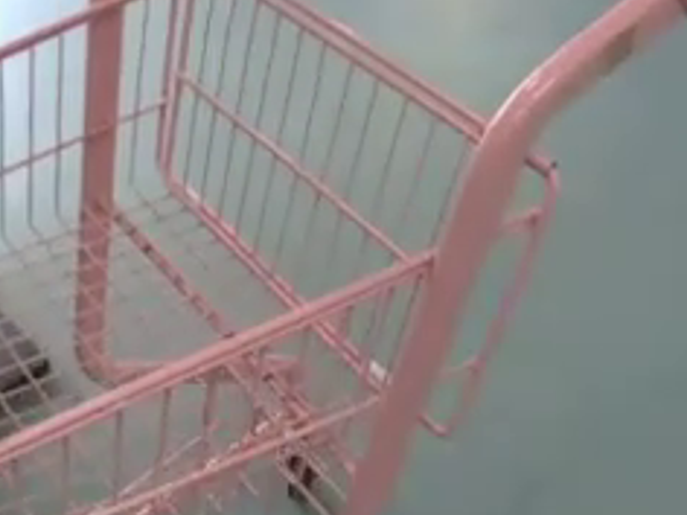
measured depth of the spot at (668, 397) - 142 cm
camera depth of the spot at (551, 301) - 155 cm
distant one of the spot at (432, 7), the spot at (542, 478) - The spot at (432, 7)
